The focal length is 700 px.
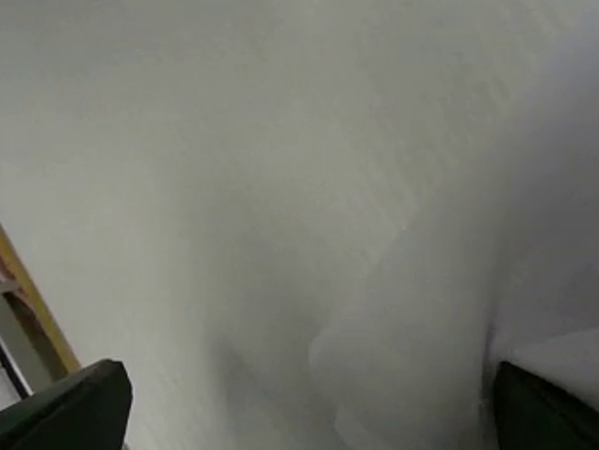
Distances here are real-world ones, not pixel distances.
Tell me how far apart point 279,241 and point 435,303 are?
44mm

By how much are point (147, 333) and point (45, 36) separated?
3.51 inches

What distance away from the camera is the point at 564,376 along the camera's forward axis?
132 mm

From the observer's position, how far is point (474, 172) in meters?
0.142

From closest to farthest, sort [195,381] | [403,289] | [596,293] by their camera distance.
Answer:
[596,293] → [403,289] → [195,381]

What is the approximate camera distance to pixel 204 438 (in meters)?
0.198

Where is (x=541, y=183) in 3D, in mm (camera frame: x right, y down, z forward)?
(47, -8, 134)

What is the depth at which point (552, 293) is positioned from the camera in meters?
0.136

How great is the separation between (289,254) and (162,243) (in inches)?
1.67

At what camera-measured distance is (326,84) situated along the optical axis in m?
0.159

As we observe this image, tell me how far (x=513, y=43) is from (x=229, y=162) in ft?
0.245

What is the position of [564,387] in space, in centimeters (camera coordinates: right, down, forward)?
(5.2, 3.2, 13.1)

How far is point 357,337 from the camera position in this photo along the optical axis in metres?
0.162

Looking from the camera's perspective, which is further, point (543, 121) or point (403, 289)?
point (403, 289)

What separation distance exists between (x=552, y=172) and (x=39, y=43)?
15.0cm

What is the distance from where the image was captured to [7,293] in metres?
0.238

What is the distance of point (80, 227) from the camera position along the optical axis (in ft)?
0.695

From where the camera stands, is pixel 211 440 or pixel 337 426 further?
pixel 211 440

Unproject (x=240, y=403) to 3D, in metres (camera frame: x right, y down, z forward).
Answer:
(-0.016, 0.049, 0.188)

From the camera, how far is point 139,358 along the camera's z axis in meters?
0.208

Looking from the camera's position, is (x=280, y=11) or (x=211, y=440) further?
(x=211, y=440)

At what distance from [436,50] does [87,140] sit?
10.7cm

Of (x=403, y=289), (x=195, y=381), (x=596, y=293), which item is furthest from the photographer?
(x=195, y=381)
